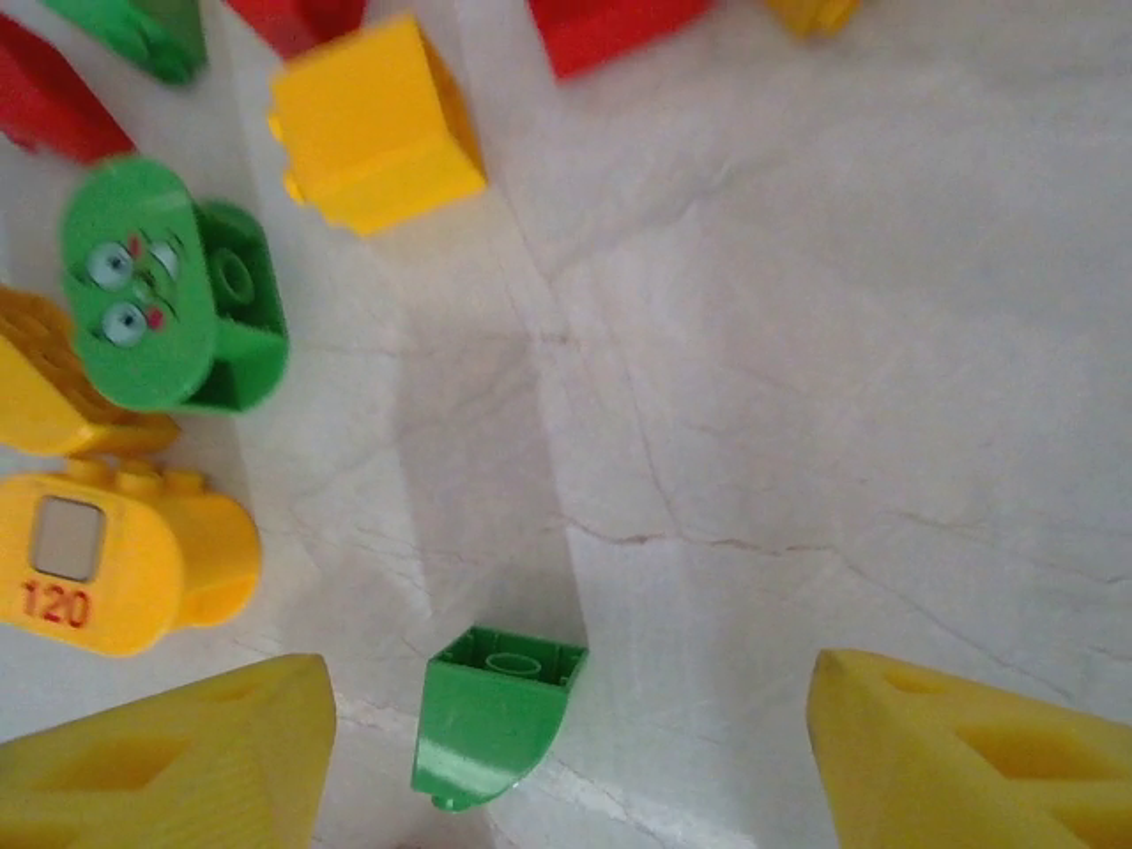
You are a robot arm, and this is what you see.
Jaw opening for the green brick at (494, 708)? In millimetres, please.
The green brick at (494, 708): about 29 millimetres.

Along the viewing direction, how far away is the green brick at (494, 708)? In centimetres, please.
14.5 centimetres or so.

